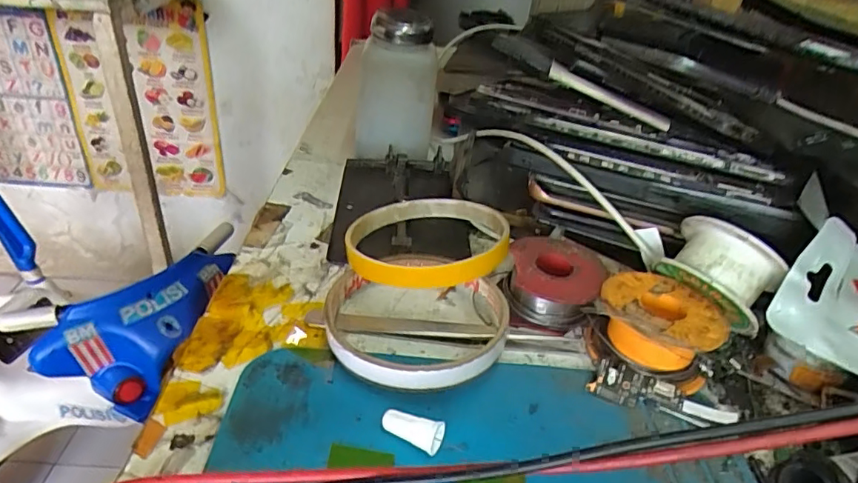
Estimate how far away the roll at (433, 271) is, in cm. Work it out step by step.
Opposite edges: (344, 243), (509, 243)
Physical size ≈ 8.4 cm
Size in the image = 509 − 344 = 165 px
Focal length ≈ 540 px
Depth = focal length × physical size / size in the image = 540 × 8.4 / 165 = 27.5 cm
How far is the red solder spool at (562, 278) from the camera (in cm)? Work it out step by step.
Opposite edges: (506, 280), (605, 280)
Physical size ≈ 4.9 cm
Size in the image = 605 − 506 = 99 px
Depth = focal length × physical size / size in the image = 540 × 4.9 / 99 = 26.7 cm
